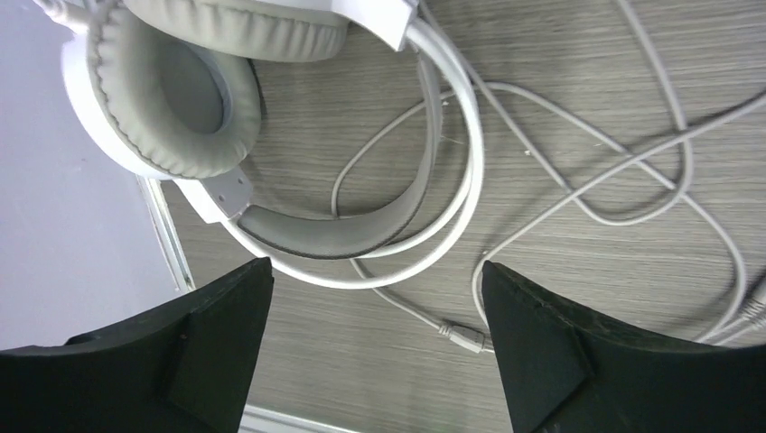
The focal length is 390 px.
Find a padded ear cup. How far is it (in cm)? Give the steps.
Location: (176, 89)
Opposite edges: (87, 62), (255, 139)
Span in pixels = sqrt((255 - 87)^2 + (139 - 62)^2) = 185 px
Physical span: about 9.3 cm
Depth = focal length * physical span / span in pixels = 390 * 9.3 / 185 = 19.6 cm
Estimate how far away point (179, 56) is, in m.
0.204
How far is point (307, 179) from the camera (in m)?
0.281
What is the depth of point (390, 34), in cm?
17.0
